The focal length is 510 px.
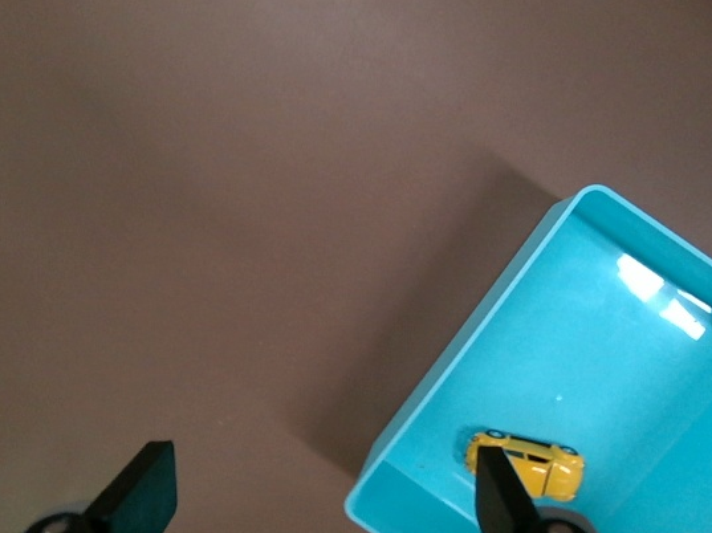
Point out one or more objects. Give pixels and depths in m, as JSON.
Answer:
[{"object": "bin", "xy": [625, 373], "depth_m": 0.461}, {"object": "car", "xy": [548, 470], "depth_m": 0.452}]

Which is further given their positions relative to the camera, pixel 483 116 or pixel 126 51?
pixel 126 51

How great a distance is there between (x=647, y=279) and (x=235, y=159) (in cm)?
39.4

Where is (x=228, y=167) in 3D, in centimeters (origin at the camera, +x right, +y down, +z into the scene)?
(-12.2, -9.4, 49.3)

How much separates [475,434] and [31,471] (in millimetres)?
483

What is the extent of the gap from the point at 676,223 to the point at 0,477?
74.2 centimetres

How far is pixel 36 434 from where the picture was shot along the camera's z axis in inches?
21.96

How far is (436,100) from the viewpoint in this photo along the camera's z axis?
1.507 feet

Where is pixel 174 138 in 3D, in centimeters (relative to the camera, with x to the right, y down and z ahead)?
(-17.5, -12.4, 49.7)

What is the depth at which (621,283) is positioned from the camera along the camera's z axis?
454mm

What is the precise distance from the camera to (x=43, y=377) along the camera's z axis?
21.59 inches

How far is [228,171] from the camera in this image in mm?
493

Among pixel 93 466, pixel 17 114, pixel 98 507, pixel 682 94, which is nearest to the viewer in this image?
pixel 98 507

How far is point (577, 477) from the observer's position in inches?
17.96

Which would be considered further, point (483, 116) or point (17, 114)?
point (17, 114)

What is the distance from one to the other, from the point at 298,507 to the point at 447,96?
0.428m

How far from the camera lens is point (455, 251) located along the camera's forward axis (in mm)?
472

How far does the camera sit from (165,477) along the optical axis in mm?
145
